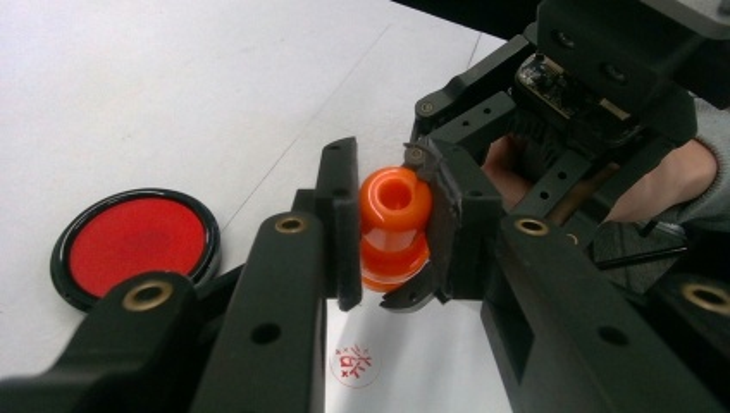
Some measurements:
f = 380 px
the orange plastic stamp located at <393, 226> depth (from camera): 10 cm
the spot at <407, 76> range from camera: 33 cm
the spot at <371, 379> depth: 17 cm
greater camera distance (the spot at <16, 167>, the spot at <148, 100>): the spot at <148, 100>
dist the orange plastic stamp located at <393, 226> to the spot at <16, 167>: 22 cm
